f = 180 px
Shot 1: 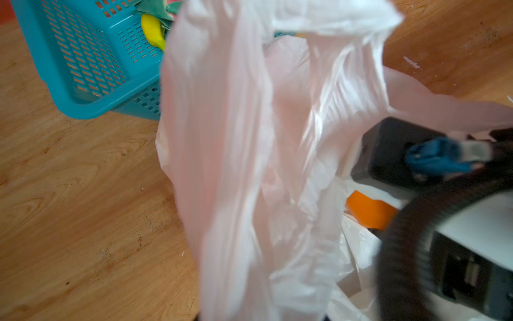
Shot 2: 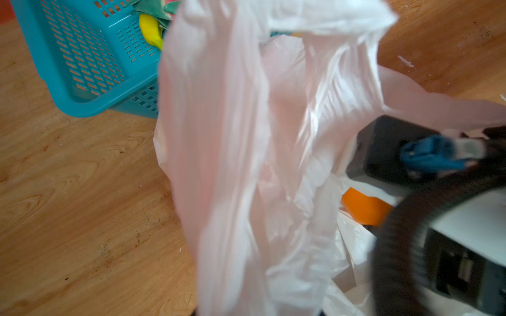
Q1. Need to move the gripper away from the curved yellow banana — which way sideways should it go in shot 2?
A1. right

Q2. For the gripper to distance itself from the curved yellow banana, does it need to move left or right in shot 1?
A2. right

